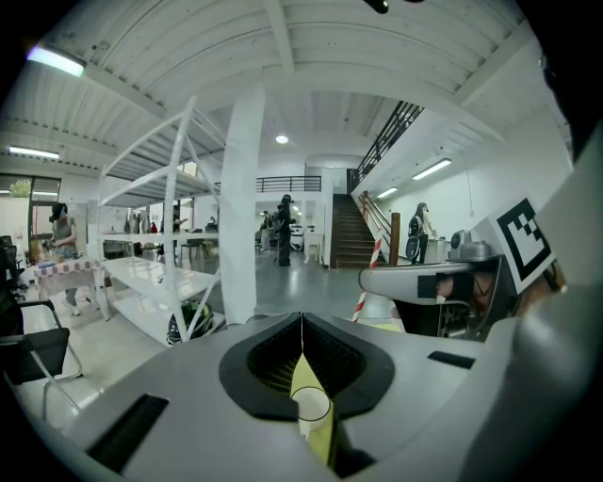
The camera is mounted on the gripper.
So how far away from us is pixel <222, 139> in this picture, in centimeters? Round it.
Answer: It's roughly 104cm from the lens.
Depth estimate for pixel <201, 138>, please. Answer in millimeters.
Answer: 939mm.
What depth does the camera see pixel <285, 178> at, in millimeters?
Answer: Roughly 6463mm.
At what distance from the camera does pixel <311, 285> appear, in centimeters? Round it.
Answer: The camera is 214cm from pixel <311, 285>.
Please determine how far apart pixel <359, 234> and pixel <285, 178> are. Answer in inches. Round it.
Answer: Close to 177in.
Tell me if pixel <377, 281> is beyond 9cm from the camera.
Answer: Yes.
